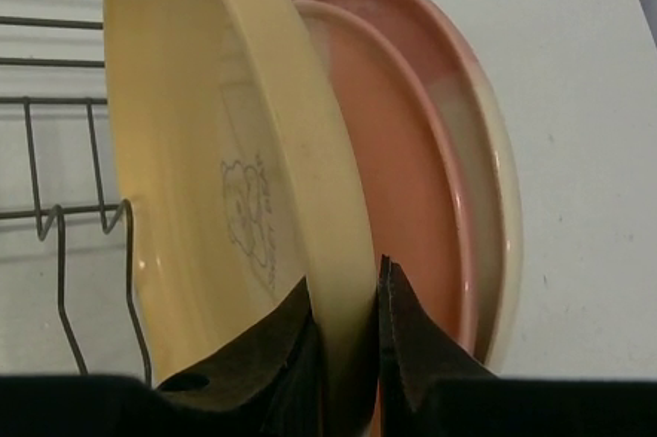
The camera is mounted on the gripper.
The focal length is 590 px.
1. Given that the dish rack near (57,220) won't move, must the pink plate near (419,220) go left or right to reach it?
left
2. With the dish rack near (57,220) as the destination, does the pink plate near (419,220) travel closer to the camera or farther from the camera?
farther
